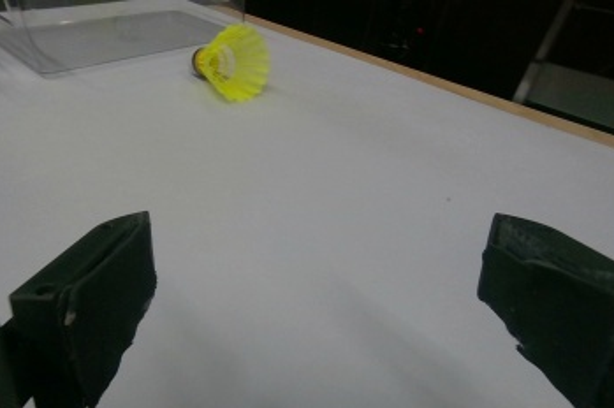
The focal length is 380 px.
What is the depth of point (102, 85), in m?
0.35
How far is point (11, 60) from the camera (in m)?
0.38
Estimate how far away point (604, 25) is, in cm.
126.4
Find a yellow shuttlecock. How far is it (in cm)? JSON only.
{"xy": [233, 60], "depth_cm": 34.3}
